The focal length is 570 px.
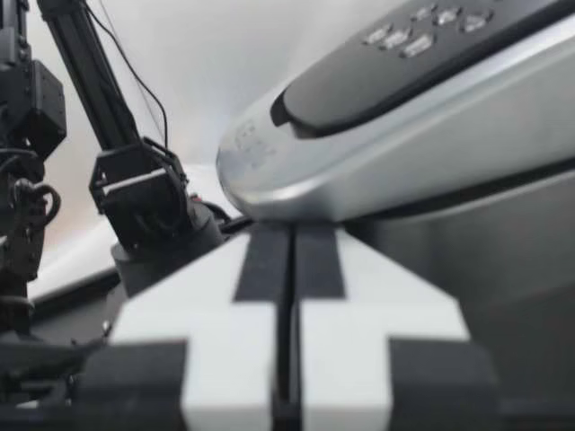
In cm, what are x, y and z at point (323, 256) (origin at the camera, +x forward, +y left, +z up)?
(9.0, -0.6, -0.5)

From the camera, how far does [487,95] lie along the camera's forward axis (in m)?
0.102

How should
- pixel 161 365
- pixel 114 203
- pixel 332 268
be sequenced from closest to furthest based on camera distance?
pixel 161 365
pixel 332 268
pixel 114 203

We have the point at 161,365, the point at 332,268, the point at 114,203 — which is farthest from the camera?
the point at 114,203

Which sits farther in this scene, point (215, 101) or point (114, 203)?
point (215, 101)

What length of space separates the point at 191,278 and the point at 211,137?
86.8cm

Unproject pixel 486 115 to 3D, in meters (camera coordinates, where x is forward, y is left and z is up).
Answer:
(0.103, -0.036, 0.020)

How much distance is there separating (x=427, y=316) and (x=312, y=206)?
4.5 centimetres

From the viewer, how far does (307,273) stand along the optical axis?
8.3 cm

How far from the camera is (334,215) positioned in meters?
0.111

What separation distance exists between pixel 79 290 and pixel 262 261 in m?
0.795

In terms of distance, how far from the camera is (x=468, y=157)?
10.7 centimetres

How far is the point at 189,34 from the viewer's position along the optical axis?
0.836 m

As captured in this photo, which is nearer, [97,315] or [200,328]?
[200,328]

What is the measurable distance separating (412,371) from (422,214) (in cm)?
5.6

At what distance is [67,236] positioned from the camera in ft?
3.107

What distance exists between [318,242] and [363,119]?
0.110 ft

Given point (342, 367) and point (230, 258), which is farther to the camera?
point (230, 258)

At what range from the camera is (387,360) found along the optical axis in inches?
2.47

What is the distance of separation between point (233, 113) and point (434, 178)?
809mm

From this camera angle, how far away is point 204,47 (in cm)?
84.2

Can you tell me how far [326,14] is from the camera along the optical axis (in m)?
0.768

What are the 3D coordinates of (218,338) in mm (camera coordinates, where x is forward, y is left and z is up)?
(67, 8, -13)
